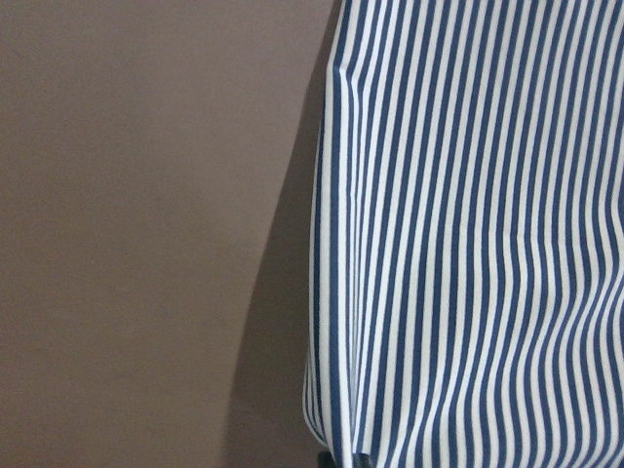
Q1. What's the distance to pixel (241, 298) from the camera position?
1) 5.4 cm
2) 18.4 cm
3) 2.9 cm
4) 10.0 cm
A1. 2

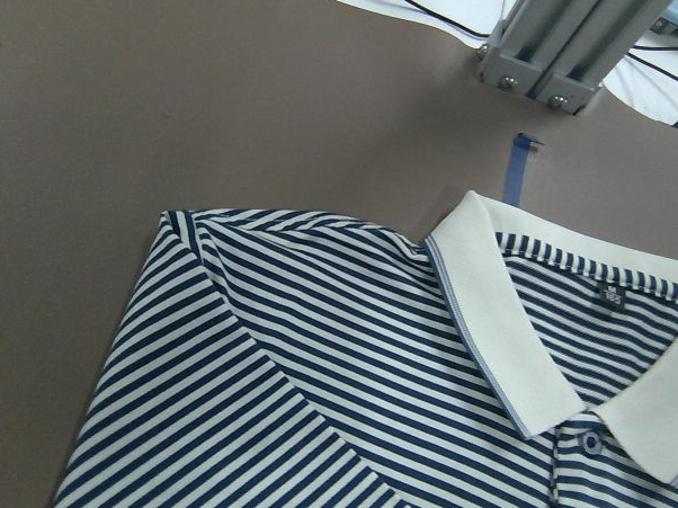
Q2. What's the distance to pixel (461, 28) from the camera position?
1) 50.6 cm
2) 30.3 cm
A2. 1

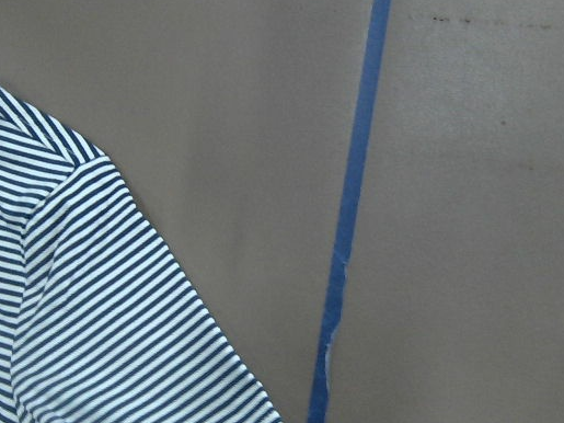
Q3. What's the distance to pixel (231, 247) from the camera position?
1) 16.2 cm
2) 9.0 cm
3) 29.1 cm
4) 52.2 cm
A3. 3

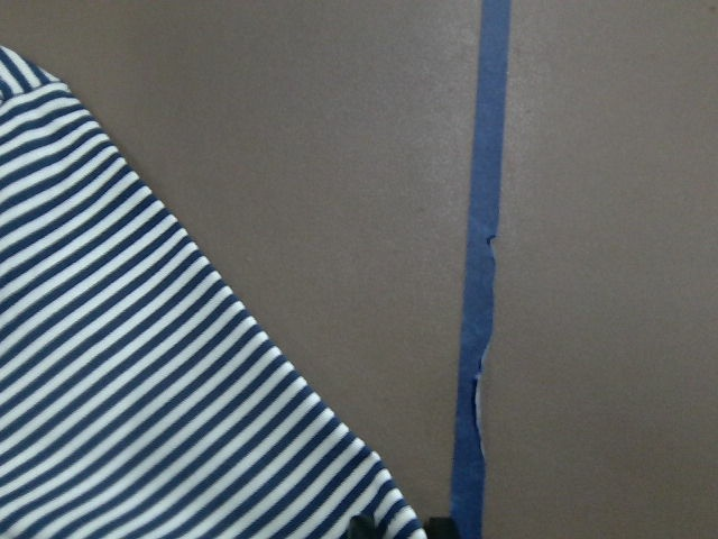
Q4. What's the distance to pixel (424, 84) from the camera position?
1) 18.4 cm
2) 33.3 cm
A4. 1

